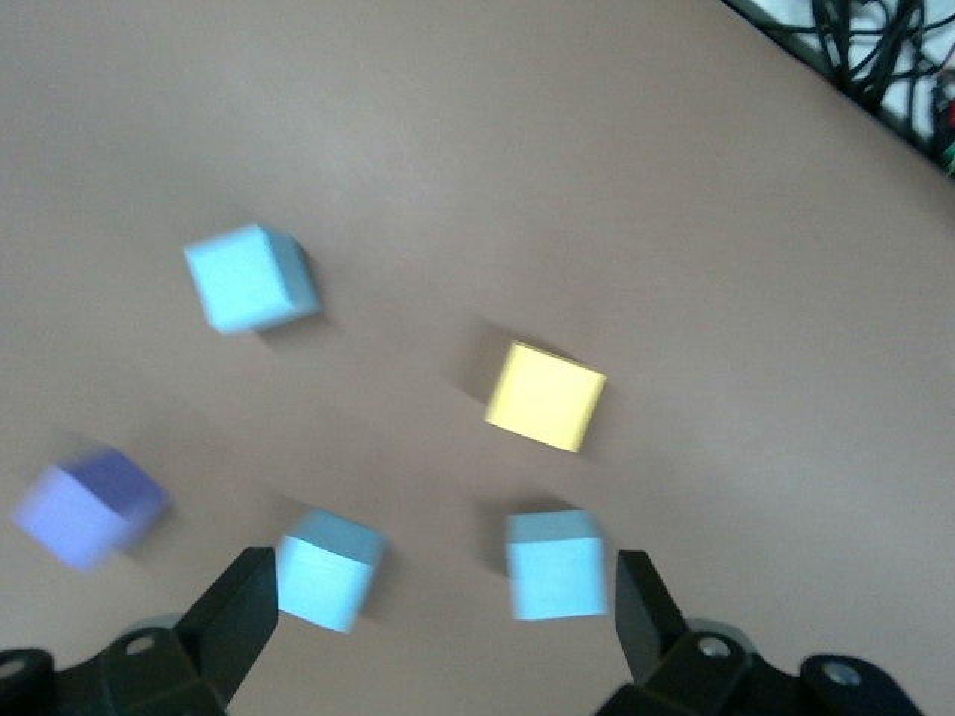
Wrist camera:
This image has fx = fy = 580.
Q: How close are the fingertips to the light blue cube at (249, 272), distance-wise? Give it in m. Number only.
A: 0.320
Q: Camera view: the yellow cube at (545, 396) left or right of the gripper?
A: right
Q: Left of the end effector or right of it, where's the purple cube at (87, 507)?
A: left
